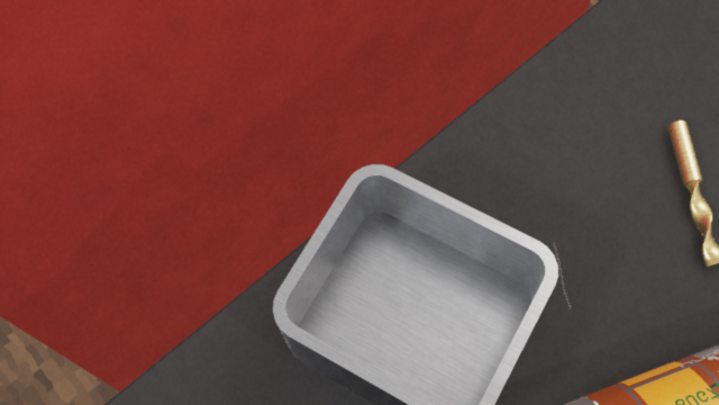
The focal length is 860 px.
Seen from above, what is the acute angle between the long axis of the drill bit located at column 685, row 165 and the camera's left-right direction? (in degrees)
84°
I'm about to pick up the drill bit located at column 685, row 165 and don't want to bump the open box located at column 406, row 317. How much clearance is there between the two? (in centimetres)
8.2 cm
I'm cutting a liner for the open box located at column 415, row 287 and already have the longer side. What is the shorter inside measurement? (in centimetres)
8.0 cm
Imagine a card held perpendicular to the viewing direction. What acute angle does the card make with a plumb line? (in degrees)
67°
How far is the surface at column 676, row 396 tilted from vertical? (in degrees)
59°
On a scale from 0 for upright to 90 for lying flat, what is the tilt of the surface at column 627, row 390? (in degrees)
33°
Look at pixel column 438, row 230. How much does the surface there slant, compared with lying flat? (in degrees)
90°
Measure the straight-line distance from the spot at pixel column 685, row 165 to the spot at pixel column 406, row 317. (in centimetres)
16.1 cm
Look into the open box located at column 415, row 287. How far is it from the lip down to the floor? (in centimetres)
4.4 cm
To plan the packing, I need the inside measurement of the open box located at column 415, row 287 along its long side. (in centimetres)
9.2 cm
